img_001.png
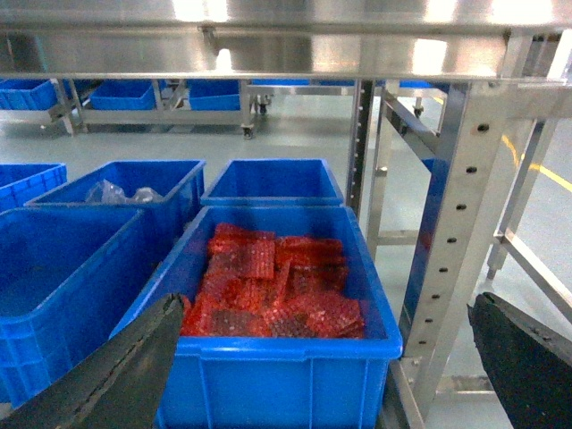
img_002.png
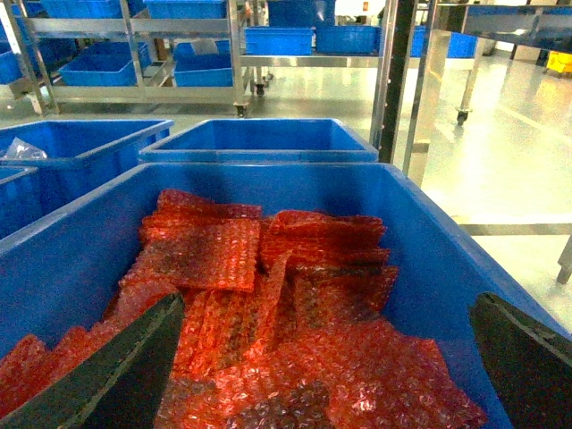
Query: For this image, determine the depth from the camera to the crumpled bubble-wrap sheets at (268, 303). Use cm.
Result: 31.9
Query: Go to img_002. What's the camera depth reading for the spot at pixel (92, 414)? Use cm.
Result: 6.1
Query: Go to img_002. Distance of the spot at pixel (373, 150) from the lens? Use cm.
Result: 54.1
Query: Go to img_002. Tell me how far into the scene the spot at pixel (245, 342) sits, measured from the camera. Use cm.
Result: 29.0
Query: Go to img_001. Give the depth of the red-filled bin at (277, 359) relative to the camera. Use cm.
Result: 40.8
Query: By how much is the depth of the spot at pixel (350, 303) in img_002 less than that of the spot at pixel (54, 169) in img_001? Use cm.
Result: 87.2
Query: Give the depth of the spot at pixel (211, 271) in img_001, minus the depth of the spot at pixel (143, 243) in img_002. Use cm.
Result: 28.5
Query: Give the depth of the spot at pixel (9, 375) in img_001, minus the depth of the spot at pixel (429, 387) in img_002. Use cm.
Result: 28.2
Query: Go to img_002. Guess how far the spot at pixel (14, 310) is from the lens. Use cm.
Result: 25.2
